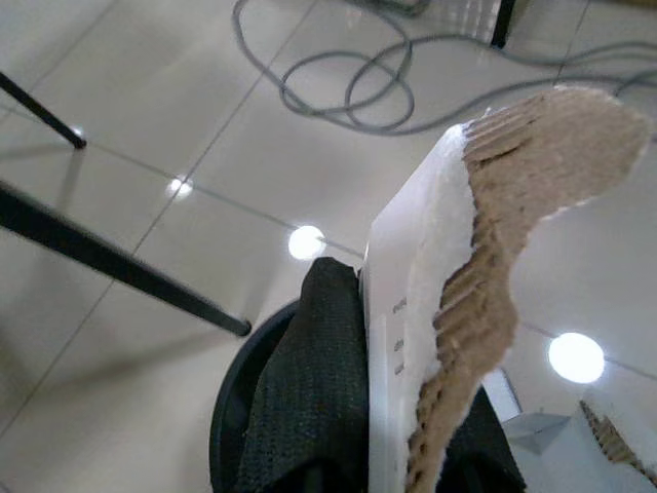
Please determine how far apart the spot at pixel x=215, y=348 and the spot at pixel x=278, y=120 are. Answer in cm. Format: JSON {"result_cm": 44.1}
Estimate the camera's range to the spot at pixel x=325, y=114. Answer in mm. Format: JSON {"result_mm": 791}
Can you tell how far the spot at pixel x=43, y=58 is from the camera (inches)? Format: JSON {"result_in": 39.4}
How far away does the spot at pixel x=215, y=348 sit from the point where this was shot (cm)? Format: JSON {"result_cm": 63.1}
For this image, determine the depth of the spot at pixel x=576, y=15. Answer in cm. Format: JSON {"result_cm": 78.6}
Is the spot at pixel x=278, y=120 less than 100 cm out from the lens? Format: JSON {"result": true}
